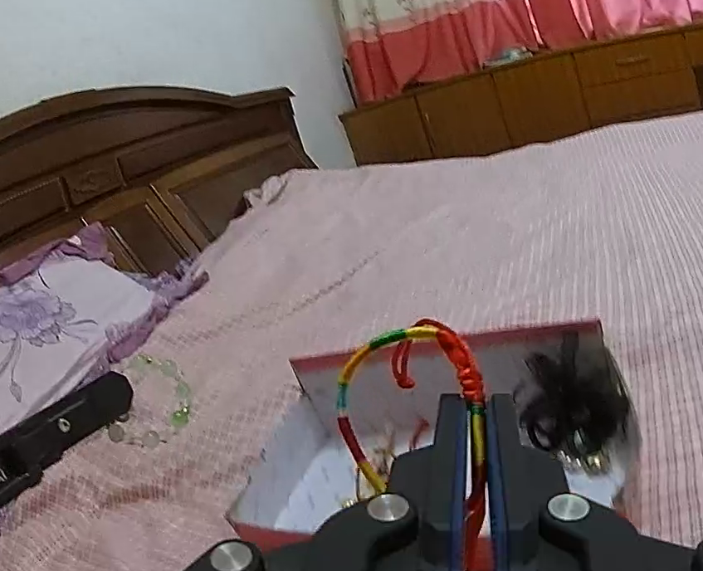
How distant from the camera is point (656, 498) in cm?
24.4

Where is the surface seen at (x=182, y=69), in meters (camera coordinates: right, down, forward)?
(-0.589, -0.688, 1.514)

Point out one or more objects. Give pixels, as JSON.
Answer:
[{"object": "cord bracelet", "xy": [386, 361]}]

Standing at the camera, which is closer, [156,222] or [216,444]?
[216,444]

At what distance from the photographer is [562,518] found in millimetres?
67

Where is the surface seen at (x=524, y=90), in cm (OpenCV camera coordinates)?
(69.5, -82.6, 194.8)

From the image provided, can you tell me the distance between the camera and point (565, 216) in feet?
2.30

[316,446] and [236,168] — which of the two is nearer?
[316,446]

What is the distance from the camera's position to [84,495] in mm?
490

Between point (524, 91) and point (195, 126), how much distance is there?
133.2cm

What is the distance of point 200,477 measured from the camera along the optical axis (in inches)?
17.88

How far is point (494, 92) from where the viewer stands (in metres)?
2.01

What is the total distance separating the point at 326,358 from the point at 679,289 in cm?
33.7

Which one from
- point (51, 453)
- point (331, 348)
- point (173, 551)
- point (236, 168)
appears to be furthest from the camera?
point (236, 168)

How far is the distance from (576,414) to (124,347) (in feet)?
2.20

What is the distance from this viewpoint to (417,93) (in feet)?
7.09

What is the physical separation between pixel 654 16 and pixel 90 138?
2311 millimetres

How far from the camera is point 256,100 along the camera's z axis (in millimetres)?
1732
